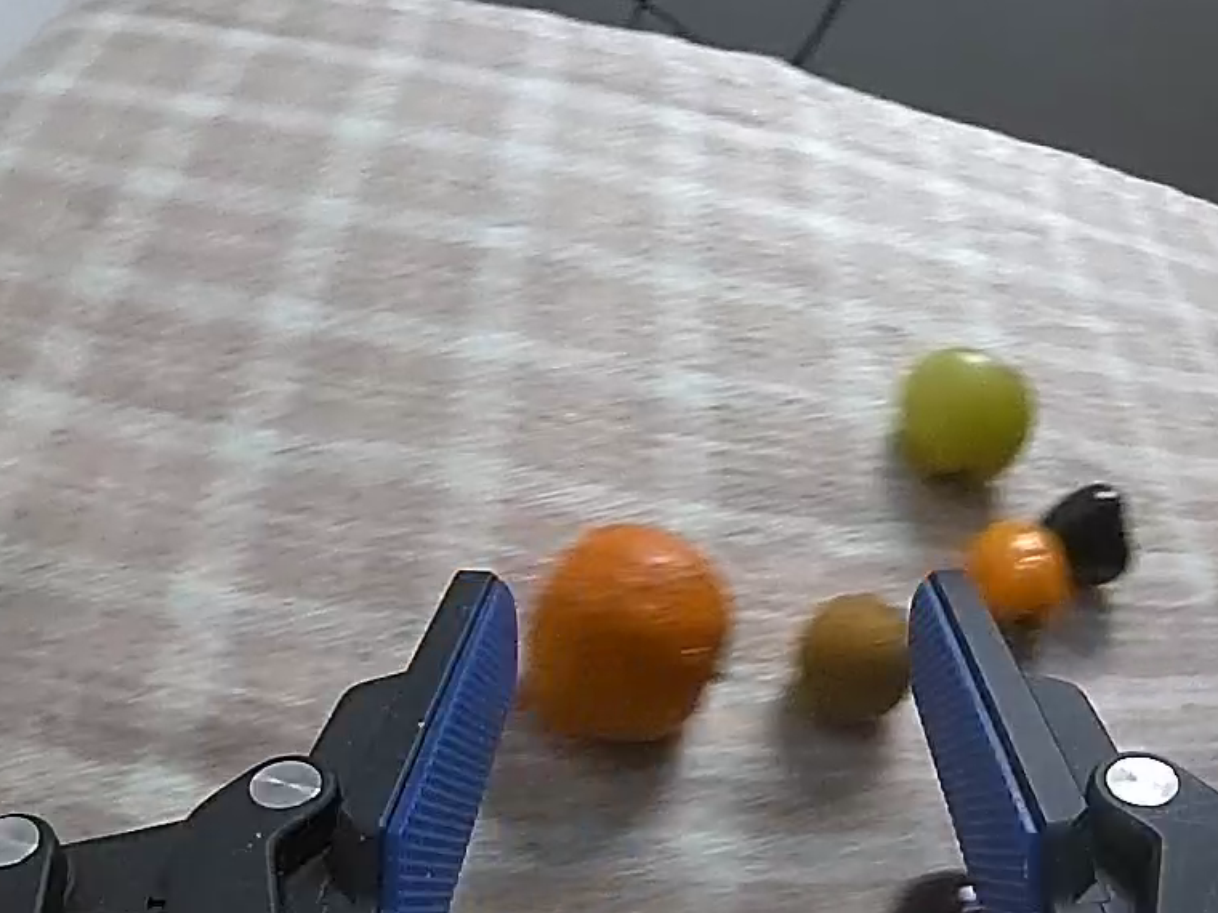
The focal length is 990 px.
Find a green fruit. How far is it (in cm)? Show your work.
Position in the image: (968, 407)
Endpoints: (901, 406), (1030, 420)
Apparent size = sqrt((1030 - 901)^2 + (420 - 406)^2) = 130 px
True size: about 3.3 cm
Depth = focal length * true size / apparent size = 990 * 3.3 / 130 = 25.1 cm
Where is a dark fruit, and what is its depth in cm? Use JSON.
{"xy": [1093, 530], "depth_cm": 22.3}
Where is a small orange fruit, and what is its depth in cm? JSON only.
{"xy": [630, 617], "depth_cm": 15.6}
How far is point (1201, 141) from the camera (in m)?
0.731
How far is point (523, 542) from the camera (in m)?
0.194
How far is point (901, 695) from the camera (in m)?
0.181
